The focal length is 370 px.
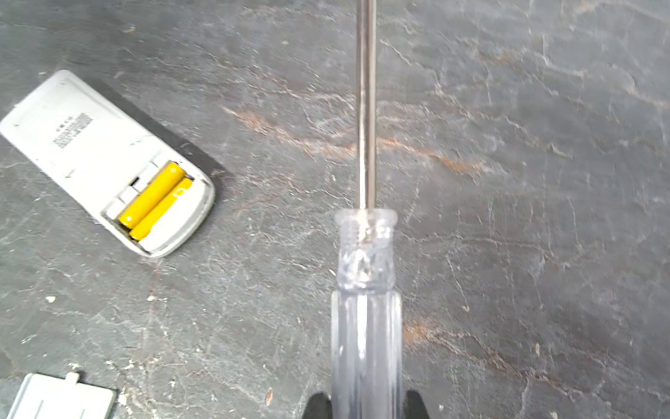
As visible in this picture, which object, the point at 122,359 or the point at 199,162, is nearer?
the point at 122,359

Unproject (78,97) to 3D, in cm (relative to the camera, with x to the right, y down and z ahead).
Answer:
(-16.5, -6.8, 25.8)

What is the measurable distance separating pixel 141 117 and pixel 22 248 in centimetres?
10.1

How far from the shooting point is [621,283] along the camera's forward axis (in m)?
0.20

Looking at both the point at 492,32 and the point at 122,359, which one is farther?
the point at 492,32

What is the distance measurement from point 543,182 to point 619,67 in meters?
0.11

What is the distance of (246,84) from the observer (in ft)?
0.89

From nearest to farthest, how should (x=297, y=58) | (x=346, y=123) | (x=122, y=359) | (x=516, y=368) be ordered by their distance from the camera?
(x=516, y=368) → (x=122, y=359) → (x=346, y=123) → (x=297, y=58)

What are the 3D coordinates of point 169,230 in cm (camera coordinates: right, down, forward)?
(-9.2, 1.1, 22.0)

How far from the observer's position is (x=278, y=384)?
199 mm

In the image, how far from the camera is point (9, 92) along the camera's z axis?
0.29 meters

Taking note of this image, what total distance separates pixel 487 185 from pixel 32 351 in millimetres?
272

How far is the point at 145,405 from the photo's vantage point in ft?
0.67

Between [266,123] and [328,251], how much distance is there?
9.5 cm

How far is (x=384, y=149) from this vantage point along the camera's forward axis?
0.24 meters

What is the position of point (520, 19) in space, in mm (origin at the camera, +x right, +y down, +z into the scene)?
(139, -132, 267)

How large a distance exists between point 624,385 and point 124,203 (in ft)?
0.94

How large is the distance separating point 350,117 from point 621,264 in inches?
7.22

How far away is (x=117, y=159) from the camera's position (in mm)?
237

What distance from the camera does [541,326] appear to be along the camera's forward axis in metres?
0.19

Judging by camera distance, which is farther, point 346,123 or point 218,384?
point 346,123

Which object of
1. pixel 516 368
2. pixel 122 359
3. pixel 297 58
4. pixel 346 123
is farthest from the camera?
pixel 297 58

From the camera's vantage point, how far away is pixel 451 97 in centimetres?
24.9
